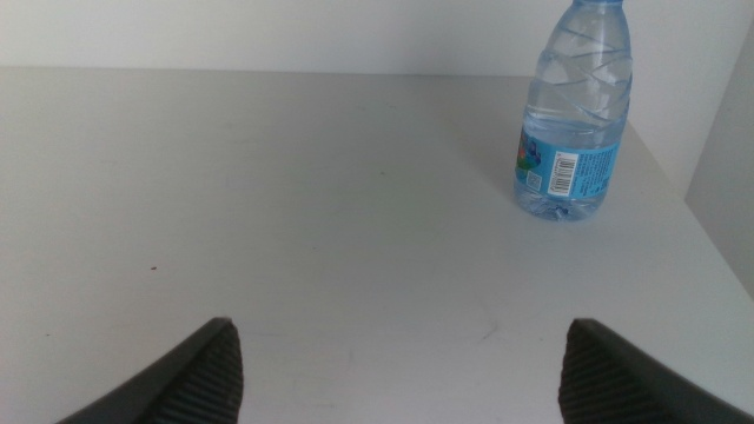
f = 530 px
Measured along the approach axis, the fingertips are short of the bottle by 0.234 m.
With the gripper as reference, the bottle sits to the right.
In the wrist camera frame, the gripper points at the bottle by going up.
